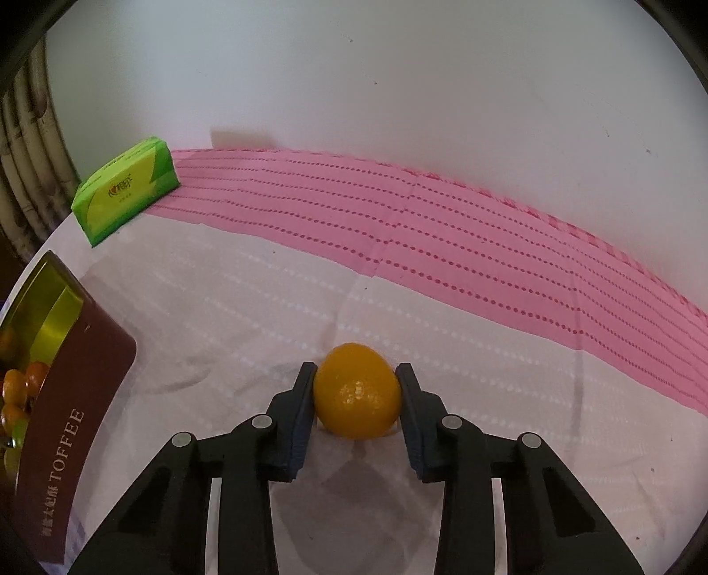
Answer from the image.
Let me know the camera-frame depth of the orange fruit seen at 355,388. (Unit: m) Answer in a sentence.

From where the picture was taken, the orange fruit seen at 355,388 is about 0.096 m away.

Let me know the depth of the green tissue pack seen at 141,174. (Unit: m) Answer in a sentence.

From where the picture was taken, the green tissue pack seen at 141,174 is about 0.201 m away.

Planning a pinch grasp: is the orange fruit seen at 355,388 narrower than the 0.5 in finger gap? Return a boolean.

false

